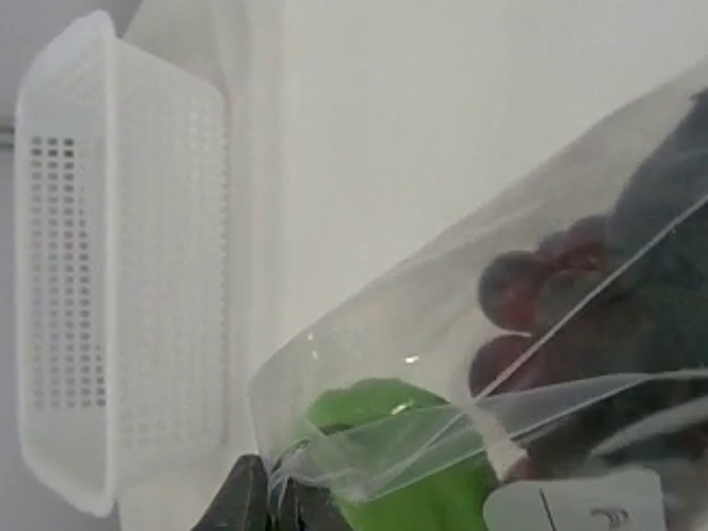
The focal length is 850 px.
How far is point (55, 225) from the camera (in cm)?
78.1
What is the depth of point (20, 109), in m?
0.75
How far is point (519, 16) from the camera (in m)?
0.38
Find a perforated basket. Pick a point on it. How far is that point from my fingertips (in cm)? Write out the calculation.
Where the fingertips would meet: at (276, 467), depth ≈ 14.9 cm
Perforated basket: at (117, 130), depth ≈ 54.6 cm
Ahead = object depth - fingertip depth = 54.6 - 14.9 = 39.7 cm
Right of the fingertips ≈ -11.3 cm
Down from the fingertips ≈ -16.4 cm
Distance = sqrt(ahead^2 + right^2 + down^2) = sqrt(39.7^2 + (-11.3)^2 + (-16.4)^2) = 44.4 cm
